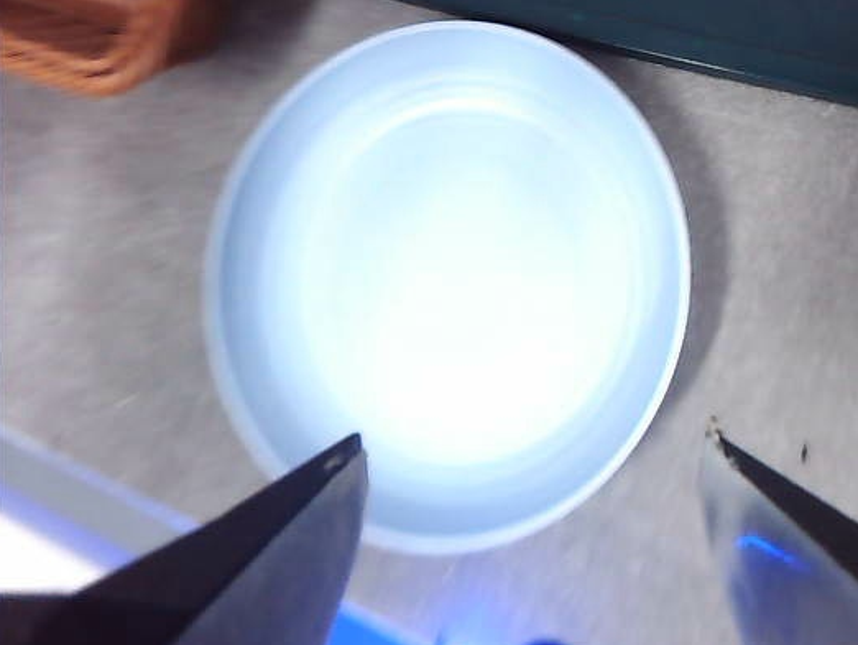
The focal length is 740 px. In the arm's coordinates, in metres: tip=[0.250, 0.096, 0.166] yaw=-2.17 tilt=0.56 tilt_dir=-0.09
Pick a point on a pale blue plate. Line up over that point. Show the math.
Pale blue plate: pixel (260, 395)
Going straight down, the gripper lands at: (640, 424)
Offset right in the image ~ -0.168 m
Offset up in the image ~ 0.007 m
Image right, in the arm's axes = (cos(yaw), sin(yaw)) = (cos(-2.17), sin(-2.17)) = (-0.564, -0.826)
Image up, in the arm's axes = (-sin(yaw), cos(yaw)) = (0.826, -0.564)
Move = offset right * image right + offset up * image up = -0.168 * (-0.564, -0.826) + 0.007 * (0.826, -0.564) = (0.101, 0.135) m
Goal = tip + move = (0.250, 0.096) + (0.101, 0.135) = (0.351, 0.231) m
Distance to move = sqrt(0.101**2 + 0.135**2) = 0.169 m
Lined up already (within 0.02 m)? 0.169 >= 0.02, so no
